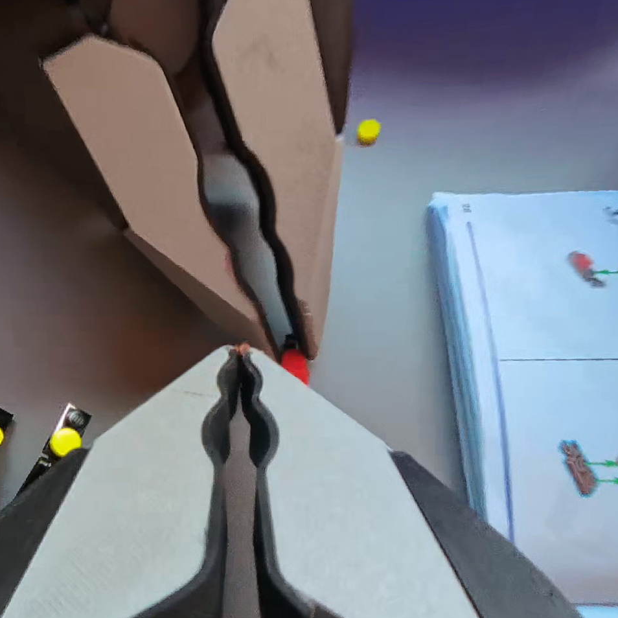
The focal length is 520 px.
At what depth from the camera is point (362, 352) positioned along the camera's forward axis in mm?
179

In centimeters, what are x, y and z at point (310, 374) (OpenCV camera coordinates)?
(-0.1, 2.4, 17.4)

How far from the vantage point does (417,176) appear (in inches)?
8.37

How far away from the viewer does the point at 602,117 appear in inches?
8.88

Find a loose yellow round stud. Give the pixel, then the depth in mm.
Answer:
[367, 131], 218 mm

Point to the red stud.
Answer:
(295, 365)

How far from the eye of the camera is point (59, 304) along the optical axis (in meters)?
0.18

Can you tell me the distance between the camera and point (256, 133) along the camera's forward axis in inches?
5.60

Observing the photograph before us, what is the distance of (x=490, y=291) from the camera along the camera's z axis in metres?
0.17

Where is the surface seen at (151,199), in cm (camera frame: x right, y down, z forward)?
(-4.3, -2.6, 13.9)

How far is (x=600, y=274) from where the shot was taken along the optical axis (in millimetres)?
181

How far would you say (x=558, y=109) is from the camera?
8.95 inches
